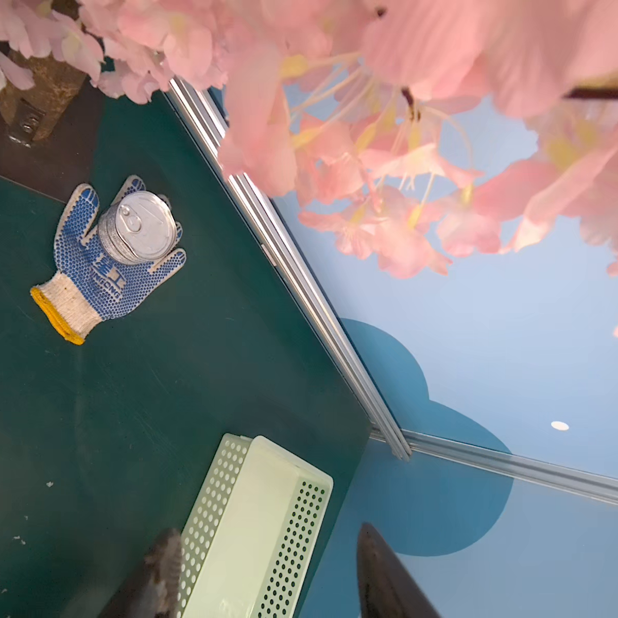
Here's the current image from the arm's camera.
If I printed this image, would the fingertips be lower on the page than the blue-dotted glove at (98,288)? yes
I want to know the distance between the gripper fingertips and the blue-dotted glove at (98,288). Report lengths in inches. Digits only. 16
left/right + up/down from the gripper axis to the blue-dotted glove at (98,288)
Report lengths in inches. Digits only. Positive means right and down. [-8, 2]
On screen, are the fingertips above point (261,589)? yes
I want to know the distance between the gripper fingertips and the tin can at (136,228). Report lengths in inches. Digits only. 15
